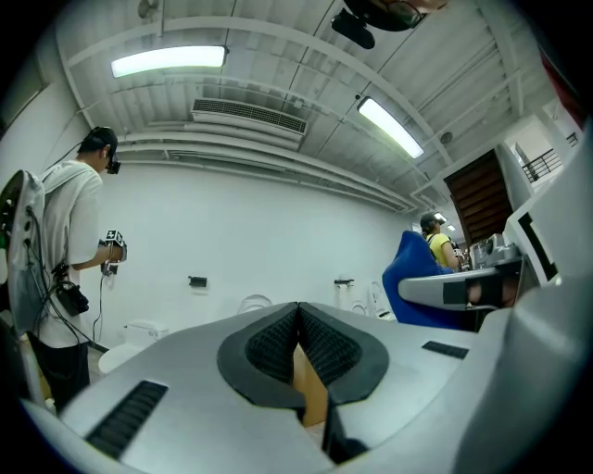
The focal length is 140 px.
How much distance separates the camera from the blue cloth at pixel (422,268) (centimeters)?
approximately 11.8 cm

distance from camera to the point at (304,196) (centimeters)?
approximately 223.5 cm

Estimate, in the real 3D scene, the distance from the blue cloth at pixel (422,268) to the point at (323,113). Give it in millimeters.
approximately 2114 mm

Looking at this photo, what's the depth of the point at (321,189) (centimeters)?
approximately 244.1 cm

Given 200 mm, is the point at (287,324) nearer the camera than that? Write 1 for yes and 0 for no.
1

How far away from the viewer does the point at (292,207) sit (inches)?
approximately 82.1 in

